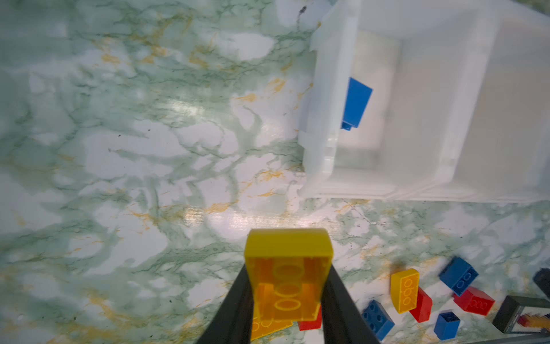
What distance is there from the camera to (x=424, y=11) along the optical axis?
15.9 cm

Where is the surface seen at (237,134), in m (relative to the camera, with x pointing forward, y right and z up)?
(0.205, -0.053, 0.025)

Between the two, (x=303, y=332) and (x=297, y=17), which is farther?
(x=303, y=332)

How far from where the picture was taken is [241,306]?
68mm

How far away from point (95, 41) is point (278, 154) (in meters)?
0.185

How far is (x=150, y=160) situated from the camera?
19.3 centimetres

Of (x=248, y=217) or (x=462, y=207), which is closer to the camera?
(x=248, y=217)

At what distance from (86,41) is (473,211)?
1.721 feet

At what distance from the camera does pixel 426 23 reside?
0.176m

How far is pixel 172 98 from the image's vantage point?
0.607 feet

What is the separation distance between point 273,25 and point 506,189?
305 millimetres

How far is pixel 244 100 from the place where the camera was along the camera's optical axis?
0.199 m

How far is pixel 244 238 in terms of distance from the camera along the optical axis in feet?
0.771

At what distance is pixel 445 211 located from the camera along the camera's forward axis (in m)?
0.299

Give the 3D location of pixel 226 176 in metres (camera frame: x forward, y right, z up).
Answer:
(0.213, -0.067, -0.018)

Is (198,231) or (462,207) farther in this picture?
(462,207)

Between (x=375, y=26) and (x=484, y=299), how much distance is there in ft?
1.526

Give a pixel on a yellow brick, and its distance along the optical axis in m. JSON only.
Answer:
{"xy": [287, 268], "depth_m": 0.073}
